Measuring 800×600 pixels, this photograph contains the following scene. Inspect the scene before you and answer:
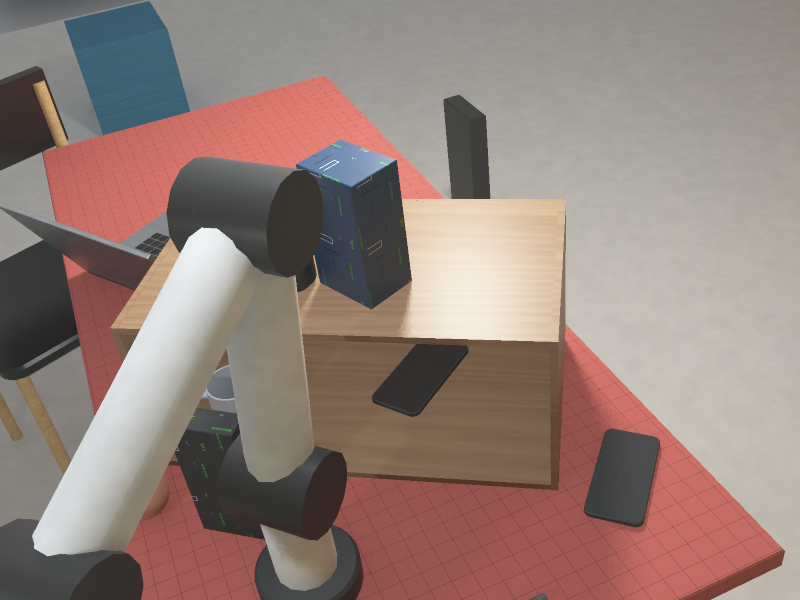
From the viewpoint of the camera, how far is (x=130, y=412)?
2.250 feet

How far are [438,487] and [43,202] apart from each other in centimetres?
260.4

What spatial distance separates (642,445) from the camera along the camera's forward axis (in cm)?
110.2

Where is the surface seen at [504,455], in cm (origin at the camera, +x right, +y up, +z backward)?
(13.2, -19.7, -111.3)

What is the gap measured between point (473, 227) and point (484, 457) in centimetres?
29.2

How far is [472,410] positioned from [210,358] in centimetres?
54.1

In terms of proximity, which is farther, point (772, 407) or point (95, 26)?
point (95, 26)

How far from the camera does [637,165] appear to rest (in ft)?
9.780

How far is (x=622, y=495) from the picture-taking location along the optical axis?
1.045 meters

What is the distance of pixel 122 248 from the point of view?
1.246 metres

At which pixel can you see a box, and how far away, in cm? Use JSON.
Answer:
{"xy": [360, 223], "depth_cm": 93.8}

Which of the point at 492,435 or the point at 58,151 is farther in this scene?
the point at 58,151

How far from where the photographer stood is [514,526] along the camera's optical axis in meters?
1.037

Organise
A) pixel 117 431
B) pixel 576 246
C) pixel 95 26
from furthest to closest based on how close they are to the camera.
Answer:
pixel 95 26
pixel 576 246
pixel 117 431

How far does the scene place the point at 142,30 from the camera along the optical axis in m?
3.475

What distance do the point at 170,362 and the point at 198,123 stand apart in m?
1.427

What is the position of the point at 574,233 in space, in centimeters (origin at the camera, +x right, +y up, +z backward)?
(53.6, 20.4, -270.2)

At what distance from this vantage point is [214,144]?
1.924 meters
